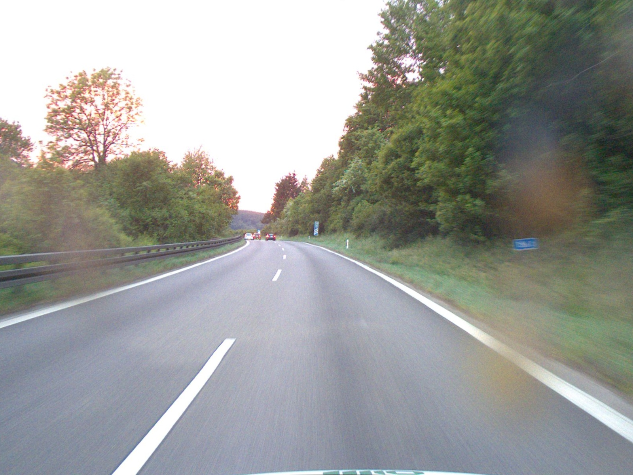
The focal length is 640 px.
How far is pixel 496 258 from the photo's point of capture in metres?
22.8

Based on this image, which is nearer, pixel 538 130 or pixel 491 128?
pixel 538 130

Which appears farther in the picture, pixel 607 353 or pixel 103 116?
pixel 103 116

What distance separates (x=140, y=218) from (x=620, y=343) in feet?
171

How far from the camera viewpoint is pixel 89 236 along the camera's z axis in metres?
39.7

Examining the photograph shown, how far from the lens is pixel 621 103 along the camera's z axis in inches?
687

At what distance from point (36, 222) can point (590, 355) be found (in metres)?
36.8

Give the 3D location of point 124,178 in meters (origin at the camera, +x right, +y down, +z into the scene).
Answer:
(-16.70, -4.87, 56.15)

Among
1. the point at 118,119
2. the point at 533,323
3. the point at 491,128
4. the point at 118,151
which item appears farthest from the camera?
the point at 118,119

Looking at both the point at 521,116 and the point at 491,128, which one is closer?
the point at 521,116

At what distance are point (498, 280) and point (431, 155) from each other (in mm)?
9569

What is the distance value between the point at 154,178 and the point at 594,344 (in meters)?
53.5

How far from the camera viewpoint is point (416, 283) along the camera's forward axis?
19591 millimetres

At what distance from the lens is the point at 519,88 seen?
71.5ft

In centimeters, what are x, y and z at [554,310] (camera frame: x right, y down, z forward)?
(395, 115, 1044)

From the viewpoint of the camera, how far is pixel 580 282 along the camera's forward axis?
45.5 ft

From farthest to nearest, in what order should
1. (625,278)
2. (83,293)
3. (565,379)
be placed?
(83,293) → (625,278) → (565,379)

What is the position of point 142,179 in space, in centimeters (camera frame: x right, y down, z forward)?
(-1528, -485, 5659)

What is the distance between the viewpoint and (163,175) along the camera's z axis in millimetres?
61683

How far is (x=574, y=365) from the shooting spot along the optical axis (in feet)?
24.9

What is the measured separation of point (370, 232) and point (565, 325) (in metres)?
50.5

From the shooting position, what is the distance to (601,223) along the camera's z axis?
17.4 meters

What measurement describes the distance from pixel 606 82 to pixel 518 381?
14.1 metres
